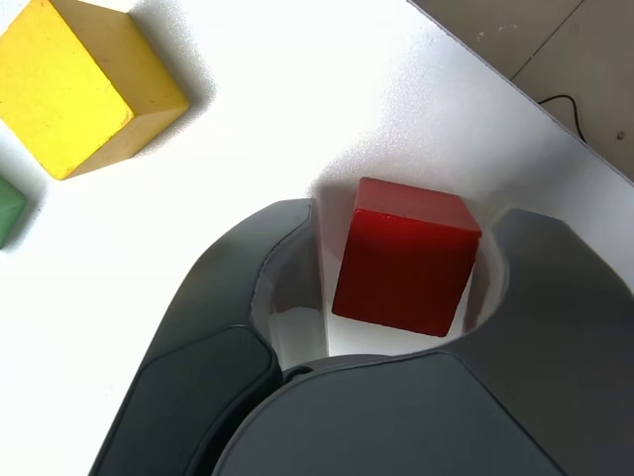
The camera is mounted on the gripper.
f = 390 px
In this image, the depth of the yellow cube at (84,85) is roughly 11.5cm.
Looking through the camera, pixel (191,370) is about 6.8cm away.
The red cube at (408,260) is at a depth of 12.1cm.
Of pixel (169,410) and pixel (167,215), the one with the larger depth is pixel (167,215).
Pixel (166,113) is at a depth of 13.7cm.
Of pixel (437,133) and pixel (406,346), the one sitting further away is pixel (406,346).
The picture puts pixel (124,217) at a depth of 17.6cm.
Between the yellow cube at (84,85) and pixel (437,133), the distance is 11.8cm.
